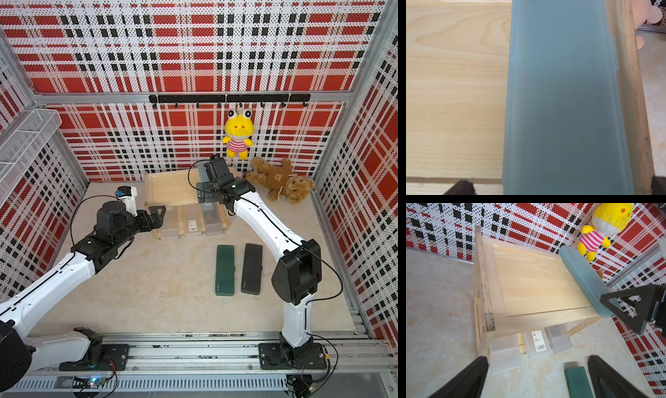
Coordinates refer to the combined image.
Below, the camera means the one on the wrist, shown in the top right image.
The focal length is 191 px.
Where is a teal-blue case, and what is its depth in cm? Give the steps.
Position in the image: (566, 94)
Opposite edges: (506, 101), (620, 101)
Span in pixels = 620 - 506 = 114 px
Physical span: about 7.8 cm
Depth = focal length * physical span / span in pixels = 191 * 7.8 / 114 = 13.1 cm
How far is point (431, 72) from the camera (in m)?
0.163
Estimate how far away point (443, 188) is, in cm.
12.4
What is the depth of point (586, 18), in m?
0.157
